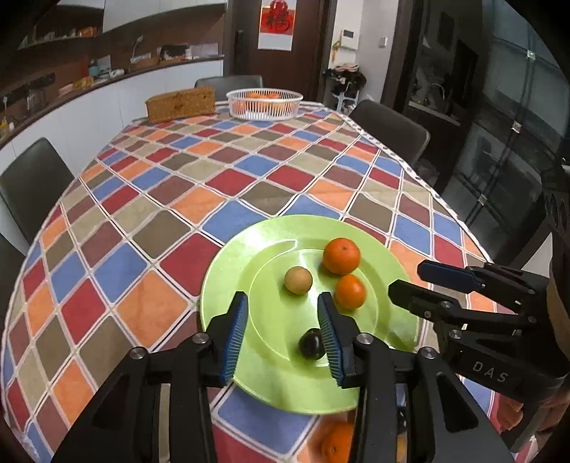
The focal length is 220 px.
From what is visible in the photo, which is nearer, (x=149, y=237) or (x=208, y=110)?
(x=149, y=237)

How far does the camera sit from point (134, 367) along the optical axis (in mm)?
57

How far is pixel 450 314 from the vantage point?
3.38 inches

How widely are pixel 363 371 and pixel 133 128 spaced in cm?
92.5

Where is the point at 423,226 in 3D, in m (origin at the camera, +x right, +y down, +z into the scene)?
(0.241, -0.027, 0.320)

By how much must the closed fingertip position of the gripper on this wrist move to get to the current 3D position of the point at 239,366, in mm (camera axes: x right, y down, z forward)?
(-34, 63, 20)

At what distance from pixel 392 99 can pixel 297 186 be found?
1.688 metres

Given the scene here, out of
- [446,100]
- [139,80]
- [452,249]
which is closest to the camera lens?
[452,249]

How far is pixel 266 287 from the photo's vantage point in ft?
0.708

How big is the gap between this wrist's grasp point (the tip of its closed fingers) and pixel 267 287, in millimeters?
88

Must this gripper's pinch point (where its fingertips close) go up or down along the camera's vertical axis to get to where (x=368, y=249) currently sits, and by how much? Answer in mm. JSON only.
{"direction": "up", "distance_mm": 27}

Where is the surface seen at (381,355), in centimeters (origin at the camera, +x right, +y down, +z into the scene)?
(3.6, 4.1, 6.6)

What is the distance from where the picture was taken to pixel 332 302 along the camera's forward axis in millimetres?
108

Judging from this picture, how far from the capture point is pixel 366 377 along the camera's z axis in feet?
0.189

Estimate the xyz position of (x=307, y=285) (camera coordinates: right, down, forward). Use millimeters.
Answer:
(24, 41, 204)

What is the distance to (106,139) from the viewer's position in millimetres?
1055

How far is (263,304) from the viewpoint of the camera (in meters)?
0.203

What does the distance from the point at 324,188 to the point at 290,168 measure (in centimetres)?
8.3

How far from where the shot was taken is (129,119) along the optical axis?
126.7 cm

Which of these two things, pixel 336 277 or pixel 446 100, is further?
pixel 446 100

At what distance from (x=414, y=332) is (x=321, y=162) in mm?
361

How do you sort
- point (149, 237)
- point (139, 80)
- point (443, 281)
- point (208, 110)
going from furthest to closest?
point (139, 80)
point (208, 110)
point (149, 237)
point (443, 281)

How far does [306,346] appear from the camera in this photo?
16.0cm

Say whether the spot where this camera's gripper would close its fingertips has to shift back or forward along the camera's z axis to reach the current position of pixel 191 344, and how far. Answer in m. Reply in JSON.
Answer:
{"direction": "back", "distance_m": 0.057}

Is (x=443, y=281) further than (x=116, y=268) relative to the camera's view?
No

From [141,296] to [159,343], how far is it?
0.060m

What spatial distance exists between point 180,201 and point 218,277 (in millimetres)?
171
